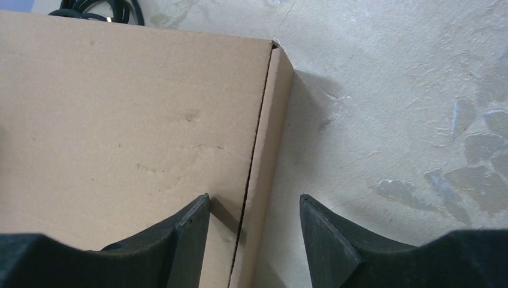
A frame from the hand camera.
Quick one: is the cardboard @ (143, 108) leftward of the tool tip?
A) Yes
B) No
A
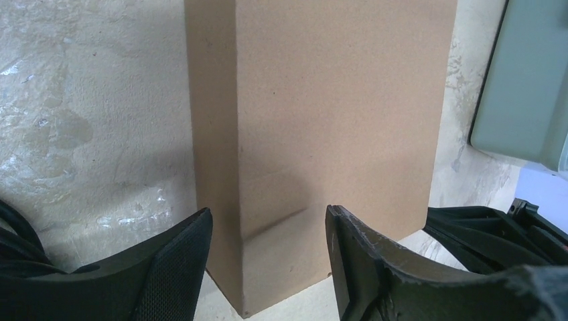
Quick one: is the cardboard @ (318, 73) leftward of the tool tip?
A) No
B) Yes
A
